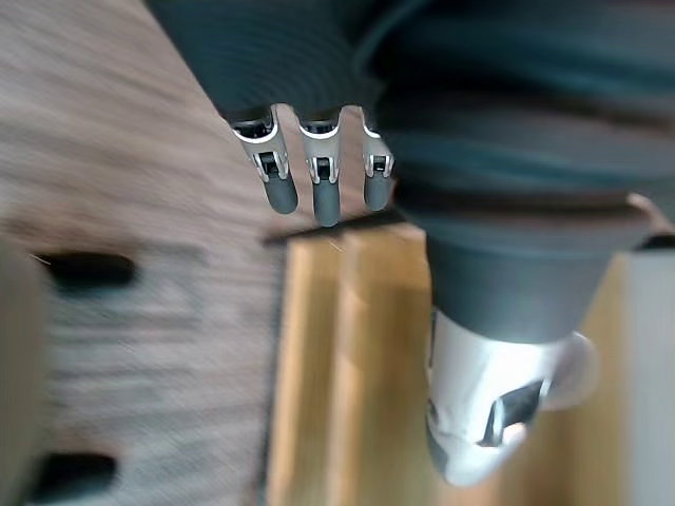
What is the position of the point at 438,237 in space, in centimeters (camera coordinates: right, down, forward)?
(2.0, -0.5, 7.0)

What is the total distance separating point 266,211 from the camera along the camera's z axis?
0.64 m

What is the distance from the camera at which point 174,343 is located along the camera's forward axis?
54.9cm

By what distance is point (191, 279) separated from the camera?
0.56 m

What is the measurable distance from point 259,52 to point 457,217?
0.05 metres

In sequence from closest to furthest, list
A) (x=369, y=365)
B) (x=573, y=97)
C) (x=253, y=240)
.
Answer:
(x=573, y=97), (x=369, y=365), (x=253, y=240)

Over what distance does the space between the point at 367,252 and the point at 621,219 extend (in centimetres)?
35.0

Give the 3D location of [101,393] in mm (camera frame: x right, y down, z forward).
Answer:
(-372, 200, 488)

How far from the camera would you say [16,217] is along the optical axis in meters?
0.43

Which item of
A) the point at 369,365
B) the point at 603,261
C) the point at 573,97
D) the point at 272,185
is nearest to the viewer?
the point at 573,97

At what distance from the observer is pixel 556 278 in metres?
0.07

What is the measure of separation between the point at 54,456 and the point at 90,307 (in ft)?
0.70

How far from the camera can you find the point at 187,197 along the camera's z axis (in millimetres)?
560

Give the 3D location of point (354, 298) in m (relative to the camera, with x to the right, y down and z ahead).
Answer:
(0.012, 0.047, 0.413)

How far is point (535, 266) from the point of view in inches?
2.69

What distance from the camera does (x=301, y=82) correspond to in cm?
6.8

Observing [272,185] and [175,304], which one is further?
[175,304]

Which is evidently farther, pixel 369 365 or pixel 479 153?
pixel 369 365

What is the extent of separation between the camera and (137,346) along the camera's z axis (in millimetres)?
518

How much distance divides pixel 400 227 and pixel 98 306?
1.539ft

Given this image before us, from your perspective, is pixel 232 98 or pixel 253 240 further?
pixel 253 240

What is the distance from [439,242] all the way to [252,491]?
0.74m
